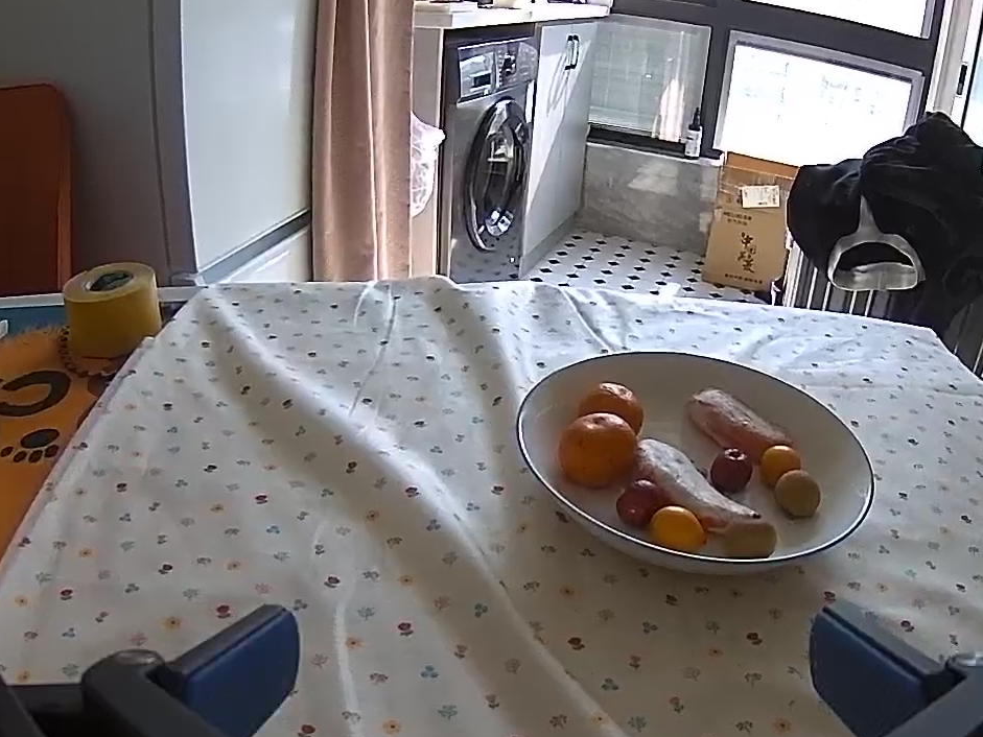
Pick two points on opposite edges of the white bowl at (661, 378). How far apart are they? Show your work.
True size ≈ 20.8 cm
Opposite edges: (517, 424), (870, 503)
Size in the image = √((870 − 517)² + (503 − 424)²) = 362 px
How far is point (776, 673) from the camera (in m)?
0.35
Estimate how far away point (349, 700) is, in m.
0.32
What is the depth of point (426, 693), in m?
0.33
